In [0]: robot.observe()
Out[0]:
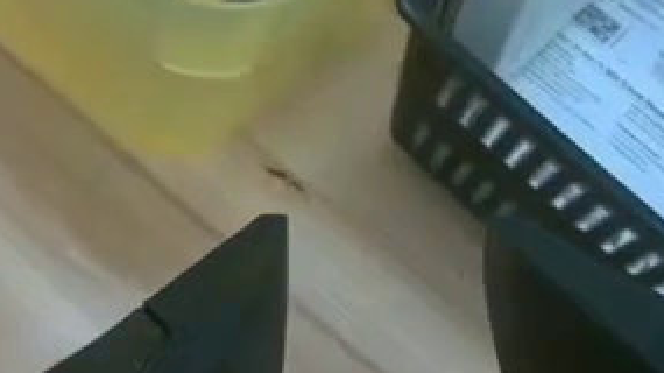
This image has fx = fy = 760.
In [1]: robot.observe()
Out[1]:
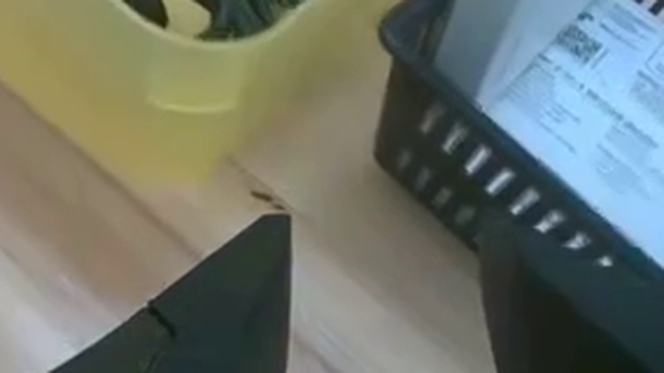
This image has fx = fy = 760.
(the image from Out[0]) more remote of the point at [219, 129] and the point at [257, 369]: The point at [219, 129]
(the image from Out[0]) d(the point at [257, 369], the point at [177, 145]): 10.5cm
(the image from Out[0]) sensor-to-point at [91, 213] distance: 17.4cm
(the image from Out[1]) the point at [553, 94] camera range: 22.1cm
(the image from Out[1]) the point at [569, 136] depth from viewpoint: 21.5cm
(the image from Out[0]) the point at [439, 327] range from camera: 18.6cm
